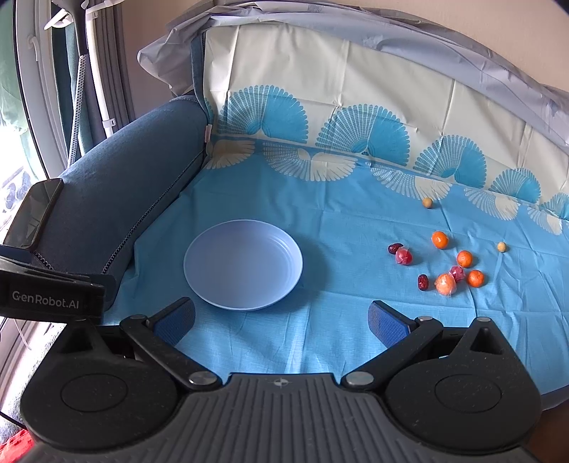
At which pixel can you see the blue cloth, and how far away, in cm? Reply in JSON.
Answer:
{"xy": [337, 228], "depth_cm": 54.3}

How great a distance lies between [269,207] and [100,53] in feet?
2.842

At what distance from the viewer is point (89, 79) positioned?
0.586 metres

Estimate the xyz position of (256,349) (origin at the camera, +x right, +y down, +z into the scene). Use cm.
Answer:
(-3.5, 15.4, 34.6)

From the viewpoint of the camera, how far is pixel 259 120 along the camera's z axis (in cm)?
70.3

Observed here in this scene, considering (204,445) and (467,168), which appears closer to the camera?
(204,445)

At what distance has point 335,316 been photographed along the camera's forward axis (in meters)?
0.392

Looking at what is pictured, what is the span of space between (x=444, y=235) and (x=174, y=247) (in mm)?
554

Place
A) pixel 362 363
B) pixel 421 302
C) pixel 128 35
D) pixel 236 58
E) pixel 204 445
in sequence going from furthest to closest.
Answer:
pixel 128 35, pixel 236 58, pixel 421 302, pixel 362 363, pixel 204 445

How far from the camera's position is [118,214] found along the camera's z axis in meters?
0.409

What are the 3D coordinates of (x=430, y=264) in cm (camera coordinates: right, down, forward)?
(29.9, 5.2, 47.5)

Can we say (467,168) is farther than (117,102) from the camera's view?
No

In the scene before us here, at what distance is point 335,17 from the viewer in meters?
0.503

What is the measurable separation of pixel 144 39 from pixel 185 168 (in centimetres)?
68.6

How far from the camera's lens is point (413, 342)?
0.072 metres

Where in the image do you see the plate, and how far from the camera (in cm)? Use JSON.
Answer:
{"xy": [242, 263], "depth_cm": 45.4}

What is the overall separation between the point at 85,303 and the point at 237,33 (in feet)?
2.509

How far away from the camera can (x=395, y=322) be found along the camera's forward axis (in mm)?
101

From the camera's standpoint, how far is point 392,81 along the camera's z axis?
0.586 m
